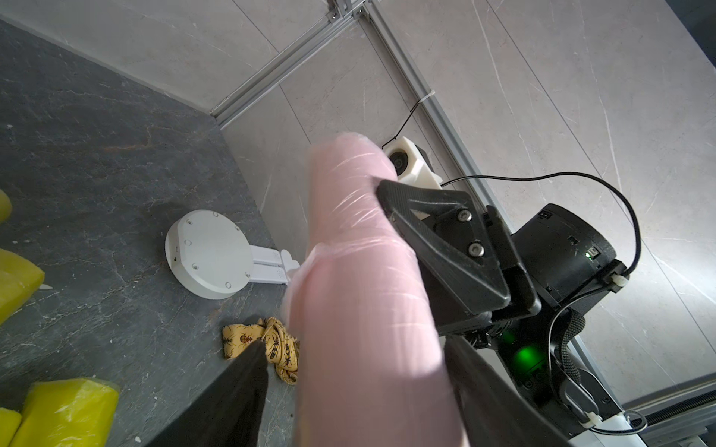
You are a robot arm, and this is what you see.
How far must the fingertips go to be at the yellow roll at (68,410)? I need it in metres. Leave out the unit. 0.237
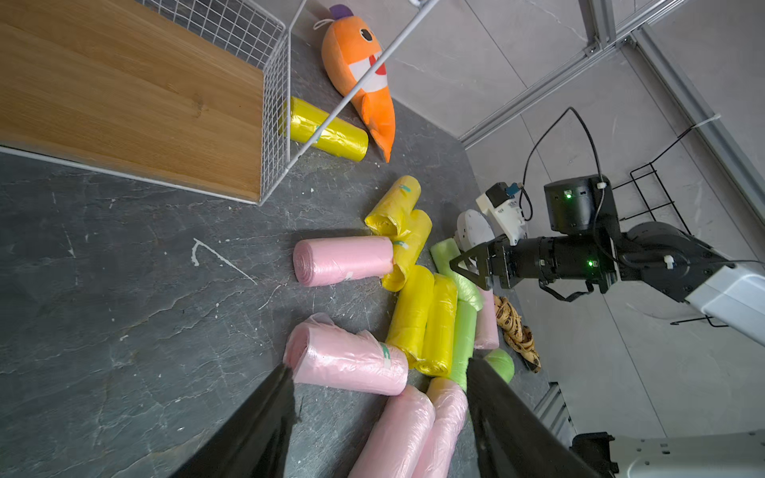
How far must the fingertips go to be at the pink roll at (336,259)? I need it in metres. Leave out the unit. 0.212
